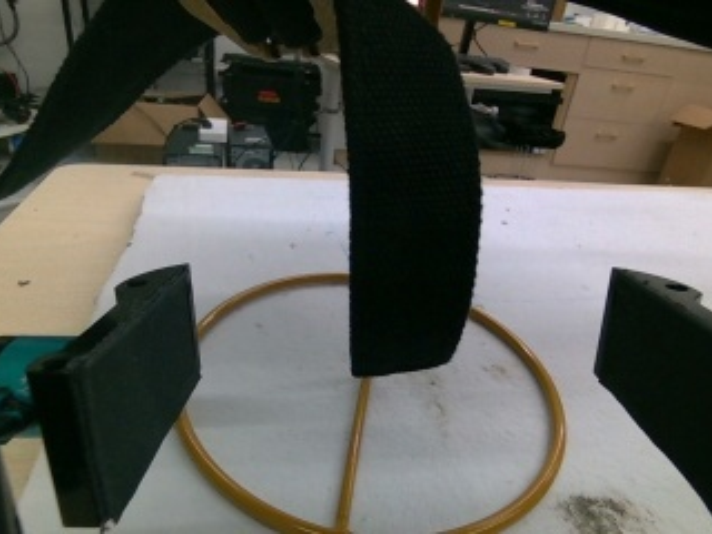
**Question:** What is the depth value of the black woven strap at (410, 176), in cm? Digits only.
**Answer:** 5.8

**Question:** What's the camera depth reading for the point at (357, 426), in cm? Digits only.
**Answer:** 18.1

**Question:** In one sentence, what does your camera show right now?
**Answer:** A black woven strap hangs down between two dark gripper fingers, above a table with a white covering and a yellowish-brown ring on it, with drawers and equipment in the background.

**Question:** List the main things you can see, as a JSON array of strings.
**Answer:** ["black woven strap", "yellowish-brown ring with a bar", "gripper fingers", "table", "white table covering", "drawers", "cardboard box"]

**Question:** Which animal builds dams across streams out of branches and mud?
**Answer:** The beaver

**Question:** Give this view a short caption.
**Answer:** Strap hanging above a ring

